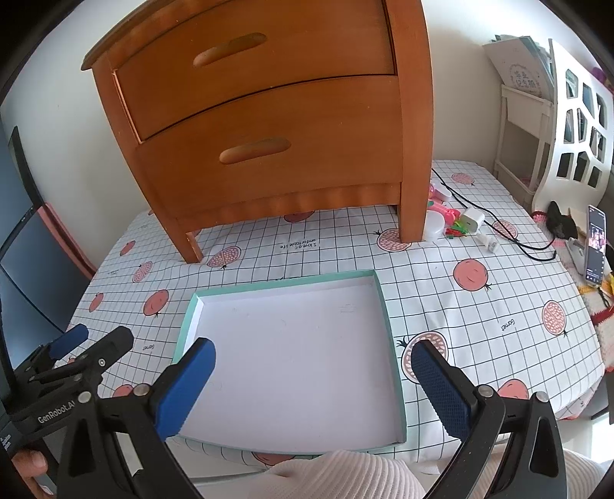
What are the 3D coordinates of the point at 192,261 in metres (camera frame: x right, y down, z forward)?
(-0.231, -0.004, 0.433)

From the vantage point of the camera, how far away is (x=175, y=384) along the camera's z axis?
0.235 ft

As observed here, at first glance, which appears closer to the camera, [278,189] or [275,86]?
[275,86]

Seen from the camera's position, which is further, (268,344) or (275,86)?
(268,344)

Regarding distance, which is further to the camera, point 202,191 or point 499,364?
point 202,191

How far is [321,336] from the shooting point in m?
0.299

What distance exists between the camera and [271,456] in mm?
200

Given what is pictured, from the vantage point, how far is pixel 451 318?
289mm

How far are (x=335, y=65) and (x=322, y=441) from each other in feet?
1.441

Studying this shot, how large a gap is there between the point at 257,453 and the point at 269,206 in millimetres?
342

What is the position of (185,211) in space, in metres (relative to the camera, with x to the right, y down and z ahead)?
(-0.213, -0.091, 0.365)

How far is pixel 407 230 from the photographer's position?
37.3 centimetres

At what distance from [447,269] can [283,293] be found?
0.271 m

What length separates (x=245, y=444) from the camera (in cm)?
21.0

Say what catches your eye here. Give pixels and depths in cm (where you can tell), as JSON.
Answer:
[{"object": "black cable", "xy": [523, 245]}, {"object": "propped phone", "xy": [595, 245]}, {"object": "white charger", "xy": [473, 222], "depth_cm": 37.2}, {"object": "brown wooden nightstand", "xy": [268, 127], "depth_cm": 26.4}, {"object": "white shelf", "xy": [576, 127]}, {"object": "shallow teal-rimmed box lid", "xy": [395, 368], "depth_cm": 25.0}]

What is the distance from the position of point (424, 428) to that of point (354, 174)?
0.340 metres

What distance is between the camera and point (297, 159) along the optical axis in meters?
0.295

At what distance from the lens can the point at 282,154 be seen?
0.292 metres
